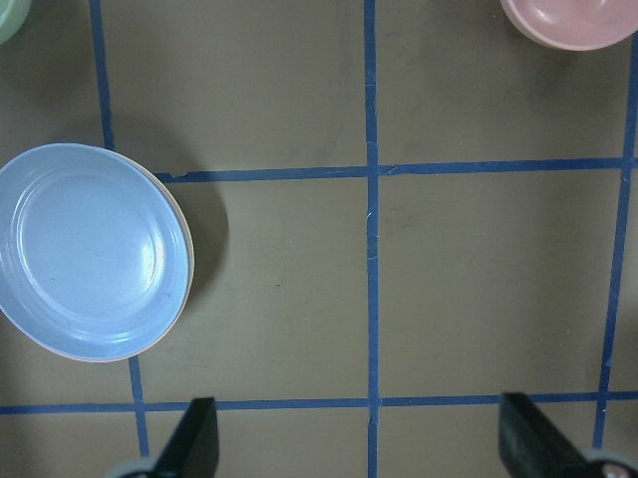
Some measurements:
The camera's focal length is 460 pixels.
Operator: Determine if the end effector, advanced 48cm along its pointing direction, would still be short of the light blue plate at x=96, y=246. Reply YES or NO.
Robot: NO.
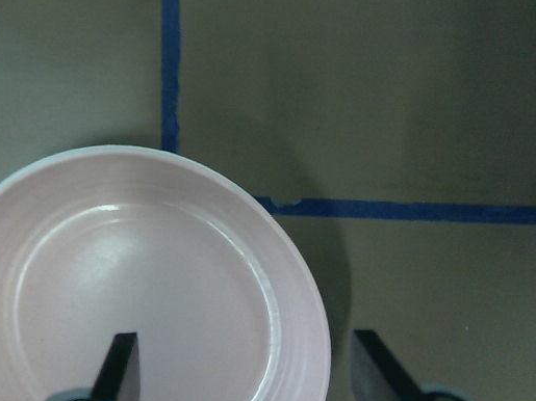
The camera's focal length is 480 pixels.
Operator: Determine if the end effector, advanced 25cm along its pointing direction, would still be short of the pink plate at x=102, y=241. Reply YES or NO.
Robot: NO.
